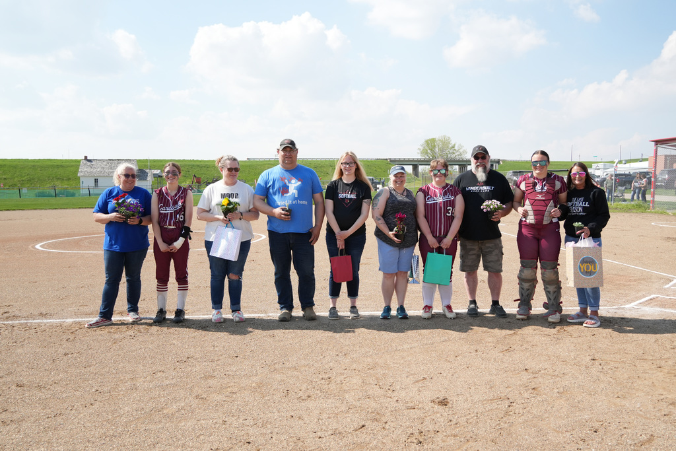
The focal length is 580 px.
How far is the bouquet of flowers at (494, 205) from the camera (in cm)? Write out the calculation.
Opposite edges: (480, 206), (504, 205)
Actual size ≈ 25.0 cm
Size in the image = √((504 - 480)² + (206 - 205)²) = 24 px
Distance = focal length × actual size / size in the image = 580 × 25.0 / 24 = 604.2 cm
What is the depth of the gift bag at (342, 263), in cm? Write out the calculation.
Opposite edges: (339, 249), (344, 281)
Actual size ≈ 33.6 cm
Size in the image = √((344 - 339)² + (281 - 249)²) = 32 px
Distance = focal length × actual size / size in the image = 580 × 33.6 / 32 = 609.0 cm
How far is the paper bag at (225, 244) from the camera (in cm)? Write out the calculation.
Opposite edges: (231, 222), (222, 258)
Actual size ≈ 36.6 cm
Size in the image = √((231 - 222)² + (258 - 222)²) = 37 px
Distance = focal length × actual size / size in the image = 580 × 36.6 / 37 = 573.7 cm
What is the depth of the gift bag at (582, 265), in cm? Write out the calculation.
Opposite edges: (590, 236), (589, 287)
Actual size ≈ 49.3 cm
Size in the image = √((590 - 589)² + (287 - 236)²) = 51 px
Distance = focal length × actual size / size in the image = 580 × 49.3 / 51 = 560.7 cm
